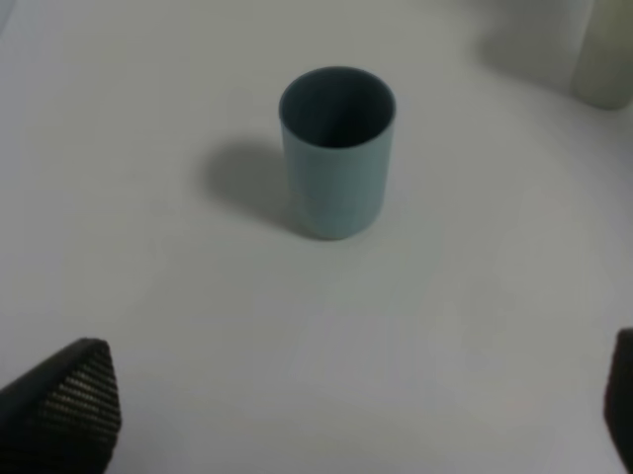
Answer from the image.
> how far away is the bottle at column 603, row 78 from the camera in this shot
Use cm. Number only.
42
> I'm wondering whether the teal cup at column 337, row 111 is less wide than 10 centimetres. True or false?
true
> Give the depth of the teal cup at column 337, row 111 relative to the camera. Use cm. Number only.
35
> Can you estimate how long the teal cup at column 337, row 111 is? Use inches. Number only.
4
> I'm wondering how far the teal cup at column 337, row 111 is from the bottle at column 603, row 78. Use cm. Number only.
20
